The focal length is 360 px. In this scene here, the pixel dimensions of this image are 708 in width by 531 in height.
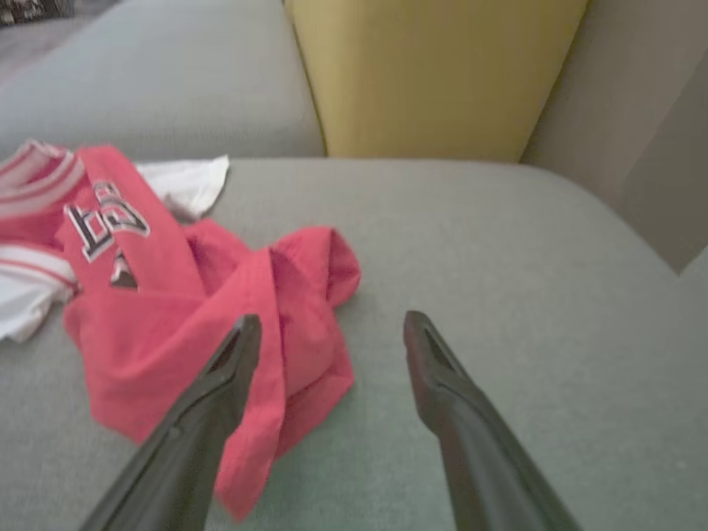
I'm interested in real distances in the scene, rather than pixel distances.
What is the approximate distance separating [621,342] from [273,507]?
25.5cm

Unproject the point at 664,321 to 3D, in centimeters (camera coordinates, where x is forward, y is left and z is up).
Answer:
(28.4, -23.5, -4.3)

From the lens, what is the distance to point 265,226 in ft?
1.01

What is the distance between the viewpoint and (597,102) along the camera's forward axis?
19.76 inches

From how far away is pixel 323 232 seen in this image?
232mm

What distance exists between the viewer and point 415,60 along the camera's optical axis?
47.8 cm

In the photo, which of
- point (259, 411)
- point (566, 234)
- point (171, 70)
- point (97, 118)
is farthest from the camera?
point (171, 70)

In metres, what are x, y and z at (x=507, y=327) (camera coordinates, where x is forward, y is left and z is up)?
(0.257, -0.106, -0.044)

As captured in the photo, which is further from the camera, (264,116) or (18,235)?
(264,116)

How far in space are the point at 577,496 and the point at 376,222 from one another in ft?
0.77

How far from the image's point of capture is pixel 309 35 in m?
0.76

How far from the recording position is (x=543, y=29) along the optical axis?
1.575 feet

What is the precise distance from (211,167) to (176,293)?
24.2 cm

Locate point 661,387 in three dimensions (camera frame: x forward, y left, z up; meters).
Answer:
(0.240, -0.200, -0.080)

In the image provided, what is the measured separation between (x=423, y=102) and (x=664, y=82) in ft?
0.86

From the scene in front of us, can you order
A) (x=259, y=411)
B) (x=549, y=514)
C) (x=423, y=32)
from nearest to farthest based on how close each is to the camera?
(x=549, y=514)
(x=259, y=411)
(x=423, y=32)

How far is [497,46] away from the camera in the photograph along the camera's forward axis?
1.579 feet

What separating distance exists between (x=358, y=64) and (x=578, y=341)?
1.370ft

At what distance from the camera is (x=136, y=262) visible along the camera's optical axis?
0.20 metres

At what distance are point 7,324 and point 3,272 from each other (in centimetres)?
4.5

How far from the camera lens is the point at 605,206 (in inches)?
17.28

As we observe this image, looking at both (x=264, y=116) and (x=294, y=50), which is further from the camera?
(x=294, y=50)

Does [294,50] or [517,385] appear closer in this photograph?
[517,385]
